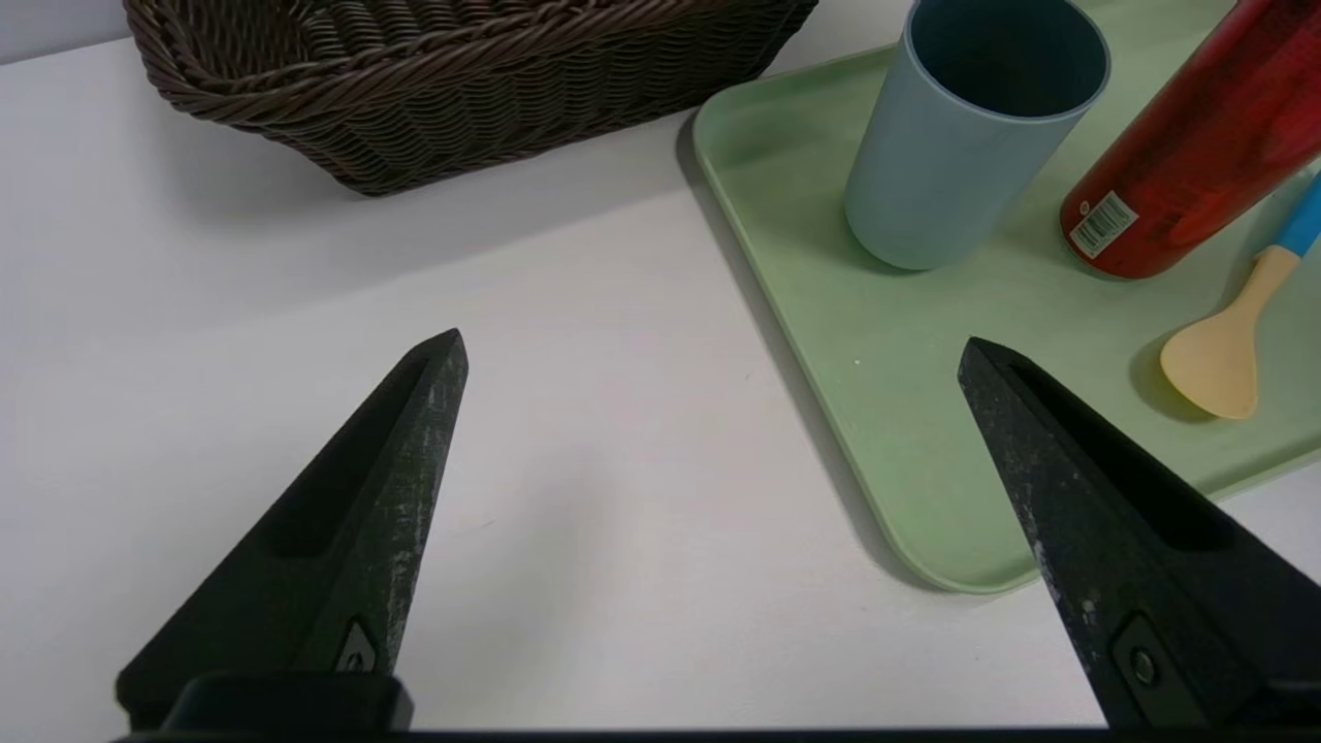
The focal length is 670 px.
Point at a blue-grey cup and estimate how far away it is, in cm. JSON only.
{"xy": [960, 155], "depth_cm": 23.4}
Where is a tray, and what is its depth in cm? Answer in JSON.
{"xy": [929, 465], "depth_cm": 27.4}
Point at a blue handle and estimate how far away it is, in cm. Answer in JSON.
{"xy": [1302, 223], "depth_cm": 30.5}
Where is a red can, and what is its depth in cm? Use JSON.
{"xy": [1197, 155], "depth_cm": 24.6}
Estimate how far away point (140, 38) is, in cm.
22.9
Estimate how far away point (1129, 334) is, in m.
0.299
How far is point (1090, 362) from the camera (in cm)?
29.3
